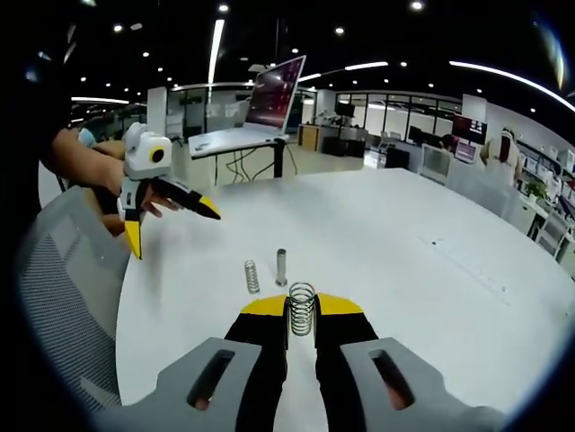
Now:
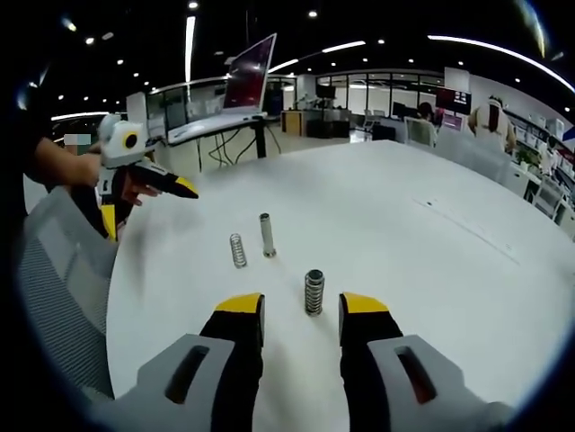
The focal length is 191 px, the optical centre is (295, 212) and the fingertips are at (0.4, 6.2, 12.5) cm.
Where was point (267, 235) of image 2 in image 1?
[281, 267]
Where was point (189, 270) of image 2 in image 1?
[204, 289]
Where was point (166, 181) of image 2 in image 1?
[190, 199]
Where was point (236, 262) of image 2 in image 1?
[250, 287]
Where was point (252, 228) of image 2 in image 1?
[264, 253]
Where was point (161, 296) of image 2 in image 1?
[176, 310]
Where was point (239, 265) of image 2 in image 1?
[252, 290]
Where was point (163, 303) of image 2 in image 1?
[179, 318]
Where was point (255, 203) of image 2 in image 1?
[270, 229]
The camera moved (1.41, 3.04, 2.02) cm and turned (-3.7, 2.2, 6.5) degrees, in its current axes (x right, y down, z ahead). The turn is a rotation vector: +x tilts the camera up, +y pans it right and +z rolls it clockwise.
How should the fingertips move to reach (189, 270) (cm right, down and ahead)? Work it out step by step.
Same point in image 1: (204, 289)
Lens distortion: too large to triangulate
Estimated depth: about 20.9 cm
Right of the camera: about -13.6 cm
Down from the camera: about 7.4 cm
From the fingertips = (right, down, depth) - fingertips = (-13.6, 7.4, 20.9) - (0.4, 6.2, 12.5) = (-14.0, 1.2, 8.4) cm
Would the fingertips close on that exact spot? no
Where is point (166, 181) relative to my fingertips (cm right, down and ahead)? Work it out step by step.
Same point in image 1: (190, 199)
Lens distortion: too large to triangulate
Estimated depth: about 24.7 cm
Right of the camera: about -20.1 cm
Down from the camera: about -4.8 cm
From the fingertips = (right, down, depth) - fingertips = (-20.1, -4.8, 24.7) - (0.4, 6.2, 12.5) = (-20.5, -11.0, 12.2) cm
Would the fingertips close on that exact spot? no
